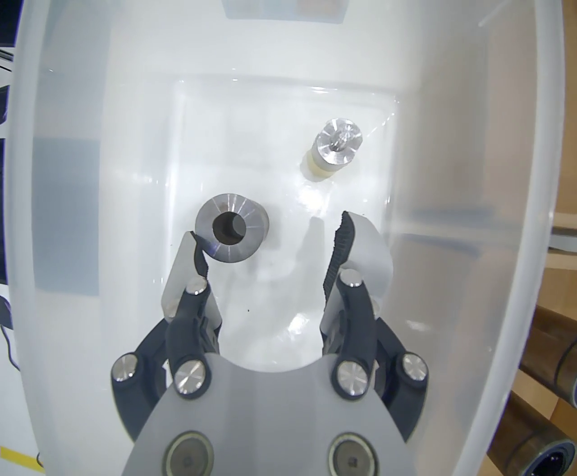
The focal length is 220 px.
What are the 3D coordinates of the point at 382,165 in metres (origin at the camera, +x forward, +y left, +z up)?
(0.158, -0.074, 0.047)

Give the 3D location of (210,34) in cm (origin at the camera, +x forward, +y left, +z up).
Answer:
(15.4, 5.4, 14.6)

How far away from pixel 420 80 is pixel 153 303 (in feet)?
0.837

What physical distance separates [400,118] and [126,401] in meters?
0.206

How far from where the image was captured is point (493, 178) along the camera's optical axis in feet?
0.272

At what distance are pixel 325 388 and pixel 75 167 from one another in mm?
227

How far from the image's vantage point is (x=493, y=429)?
0.234ft

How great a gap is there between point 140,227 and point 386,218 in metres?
0.189

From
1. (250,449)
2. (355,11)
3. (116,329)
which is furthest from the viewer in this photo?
(116,329)

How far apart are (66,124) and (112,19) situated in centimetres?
9.1

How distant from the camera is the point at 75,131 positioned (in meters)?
0.161

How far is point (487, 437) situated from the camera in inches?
2.85

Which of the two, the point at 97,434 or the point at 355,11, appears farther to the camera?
the point at 97,434

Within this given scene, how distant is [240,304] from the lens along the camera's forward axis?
172 millimetres

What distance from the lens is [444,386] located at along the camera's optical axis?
0.309 ft

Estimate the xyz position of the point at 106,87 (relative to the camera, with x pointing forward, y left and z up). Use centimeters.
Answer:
(15.6, 13.5, 10.9)

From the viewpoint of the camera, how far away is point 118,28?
0.154 meters

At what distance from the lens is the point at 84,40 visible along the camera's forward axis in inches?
6.09

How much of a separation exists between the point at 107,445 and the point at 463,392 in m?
0.308

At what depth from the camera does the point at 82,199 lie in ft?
0.544

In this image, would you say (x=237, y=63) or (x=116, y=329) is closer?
(x=237, y=63)

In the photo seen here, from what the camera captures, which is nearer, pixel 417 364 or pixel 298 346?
pixel 417 364

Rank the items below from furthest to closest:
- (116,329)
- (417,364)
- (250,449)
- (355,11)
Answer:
(116,329) → (355,11) → (417,364) → (250,449)
